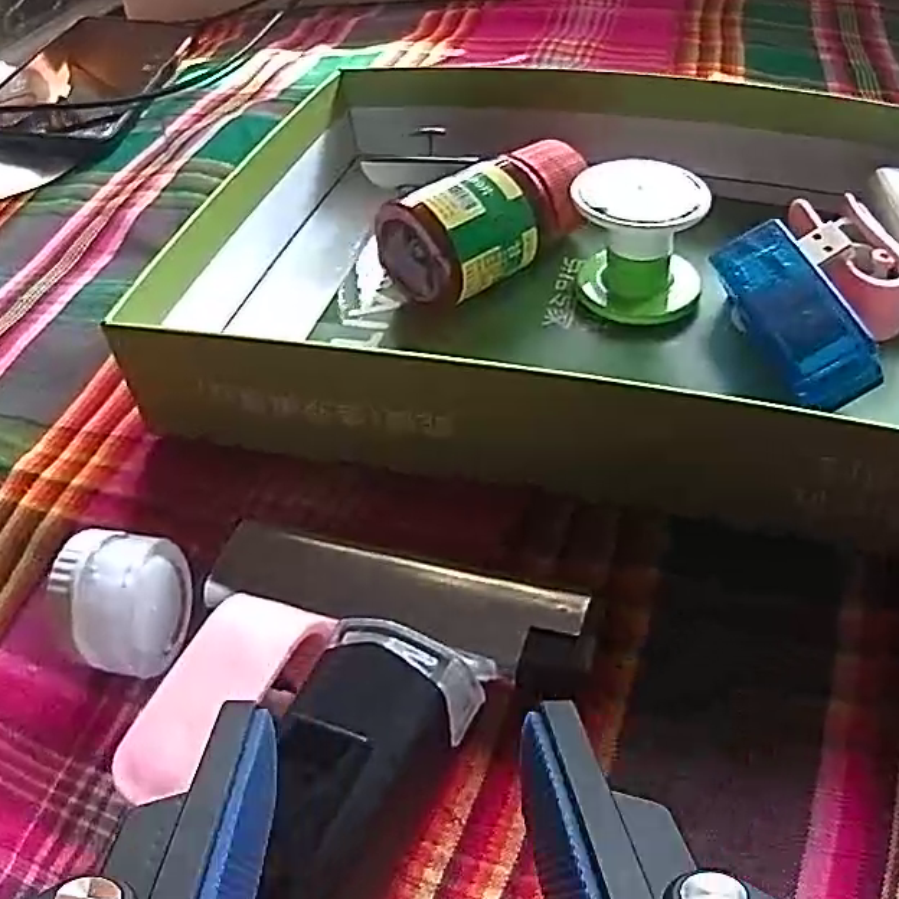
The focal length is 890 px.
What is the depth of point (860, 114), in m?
0.221
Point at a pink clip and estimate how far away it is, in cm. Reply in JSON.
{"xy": [862, 258], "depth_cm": 20.3}
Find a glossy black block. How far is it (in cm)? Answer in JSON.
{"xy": [368, 735], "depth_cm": 13.3}
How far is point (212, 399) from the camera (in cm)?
19.7
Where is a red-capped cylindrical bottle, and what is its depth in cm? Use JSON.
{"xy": [476, 224], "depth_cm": 21.0}
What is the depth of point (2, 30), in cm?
54.6
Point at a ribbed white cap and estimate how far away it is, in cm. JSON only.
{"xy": [121, 598], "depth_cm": 15.7}
